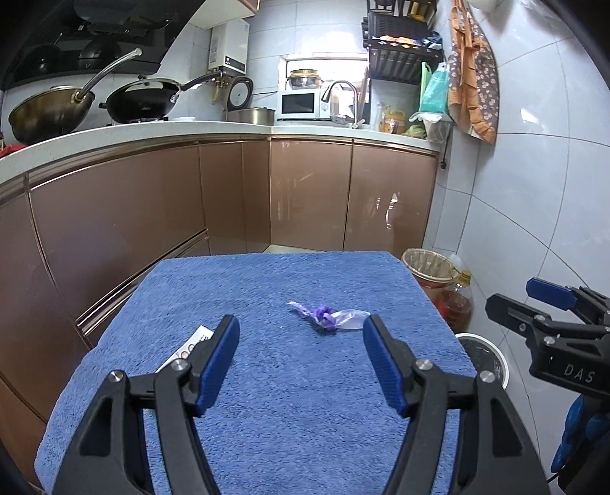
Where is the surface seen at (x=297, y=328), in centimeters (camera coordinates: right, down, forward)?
(-0.8, 10.9, 34.1)

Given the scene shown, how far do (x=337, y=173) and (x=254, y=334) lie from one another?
102.6 cm

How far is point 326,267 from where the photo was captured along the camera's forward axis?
49.5 cm

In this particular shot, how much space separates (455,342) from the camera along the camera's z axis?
0.983 ft

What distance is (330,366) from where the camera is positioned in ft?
0.914

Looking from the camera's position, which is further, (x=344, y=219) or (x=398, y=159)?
(x=344, y=219)

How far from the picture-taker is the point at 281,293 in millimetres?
416

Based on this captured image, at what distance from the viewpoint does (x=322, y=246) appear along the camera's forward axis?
1.374 m

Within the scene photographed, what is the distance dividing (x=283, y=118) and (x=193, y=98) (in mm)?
698

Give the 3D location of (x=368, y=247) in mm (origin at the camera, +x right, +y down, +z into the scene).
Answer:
(377, -50, 1297)

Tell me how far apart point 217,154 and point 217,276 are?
536 millimetres

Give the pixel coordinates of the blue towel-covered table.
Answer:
(267, 399)

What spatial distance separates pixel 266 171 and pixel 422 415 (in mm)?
1281

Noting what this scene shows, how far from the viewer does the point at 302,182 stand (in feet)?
4.030

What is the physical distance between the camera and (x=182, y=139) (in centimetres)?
57.1

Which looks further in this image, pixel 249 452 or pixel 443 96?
pixel 443 96

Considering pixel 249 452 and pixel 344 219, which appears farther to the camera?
pixel 344 219

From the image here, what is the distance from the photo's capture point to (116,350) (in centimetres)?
25.3
